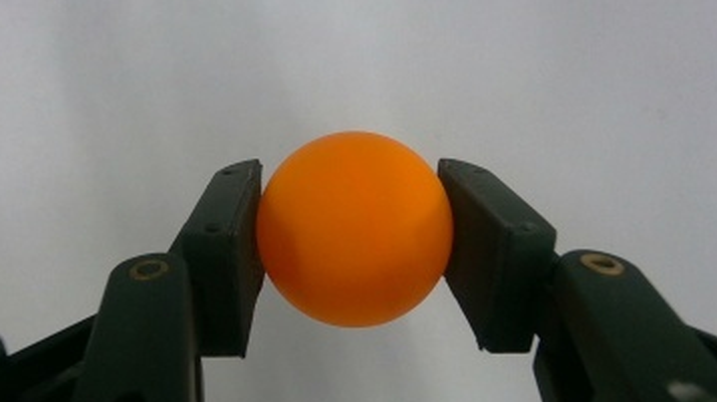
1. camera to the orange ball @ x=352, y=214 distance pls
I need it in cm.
It's roughly 8.9 centimeters from the lens.
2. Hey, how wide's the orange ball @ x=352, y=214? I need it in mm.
I'd put it at 42 millimeters.
